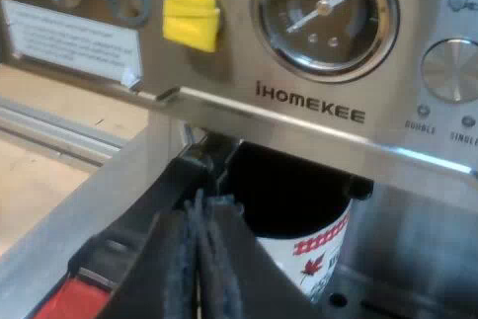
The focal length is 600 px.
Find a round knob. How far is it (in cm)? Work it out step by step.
Pixel: (458, 69)
Opposite edges: (458, 39), (458, 103)
Size in pixels = 103 - 39 = 64 px
Real size ~ 2.1 cm
Distance = focal length * real size / size in pixels = 600 * 2.1 / 64 = 19.7 cm
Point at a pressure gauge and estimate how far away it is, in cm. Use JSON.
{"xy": [325, 8], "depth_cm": 19.3}
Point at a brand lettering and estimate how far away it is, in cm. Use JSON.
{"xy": [311, 103], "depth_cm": 21.2}
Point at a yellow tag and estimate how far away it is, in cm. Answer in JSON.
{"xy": [192, 18], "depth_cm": 21.3}
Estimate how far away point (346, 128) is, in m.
0.21
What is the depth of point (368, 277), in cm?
39.6
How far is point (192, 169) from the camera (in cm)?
25.7
